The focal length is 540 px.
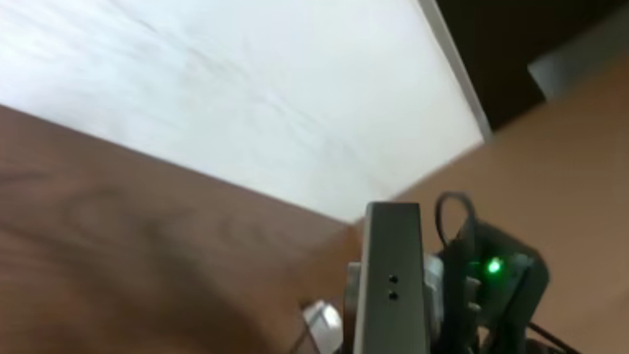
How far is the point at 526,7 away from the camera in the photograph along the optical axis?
85.4 cm

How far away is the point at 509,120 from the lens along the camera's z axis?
3.494ft

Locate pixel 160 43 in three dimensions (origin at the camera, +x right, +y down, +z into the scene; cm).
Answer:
(-13.8, -12.3, 52.4)

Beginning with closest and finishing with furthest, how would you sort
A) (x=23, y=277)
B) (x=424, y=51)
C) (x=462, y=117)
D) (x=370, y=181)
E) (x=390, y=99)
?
(x=23, y=277), (x=424, y=51), (x=390, y=99), (x=462, y=117), (x=370, y=181)

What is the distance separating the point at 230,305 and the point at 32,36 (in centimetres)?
33.2

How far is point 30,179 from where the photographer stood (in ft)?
1.60

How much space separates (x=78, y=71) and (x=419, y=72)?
44.7 cm

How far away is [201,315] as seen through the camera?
22.66 inches

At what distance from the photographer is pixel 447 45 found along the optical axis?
73.4 cm

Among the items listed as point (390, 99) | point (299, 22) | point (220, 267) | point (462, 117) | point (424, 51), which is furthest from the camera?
point (462, 117)

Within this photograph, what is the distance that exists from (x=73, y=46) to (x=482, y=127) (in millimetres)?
767

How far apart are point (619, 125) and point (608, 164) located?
8.1 cm

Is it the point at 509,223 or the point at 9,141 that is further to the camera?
the point at 509,223

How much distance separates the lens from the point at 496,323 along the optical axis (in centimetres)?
36.1

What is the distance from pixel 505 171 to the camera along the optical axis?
3.431 feet

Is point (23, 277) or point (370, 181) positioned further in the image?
point (370, 181)

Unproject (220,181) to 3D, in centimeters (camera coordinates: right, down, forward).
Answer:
(-12.9, 0.6, 79.3)

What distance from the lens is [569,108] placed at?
1.01m

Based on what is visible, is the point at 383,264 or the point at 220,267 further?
the point at 220,267

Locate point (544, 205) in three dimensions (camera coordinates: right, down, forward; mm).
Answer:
(448, 55, 985)

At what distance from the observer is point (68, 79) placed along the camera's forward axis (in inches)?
20.41

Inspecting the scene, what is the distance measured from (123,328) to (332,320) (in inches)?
13.72

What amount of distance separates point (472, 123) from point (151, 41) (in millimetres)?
670
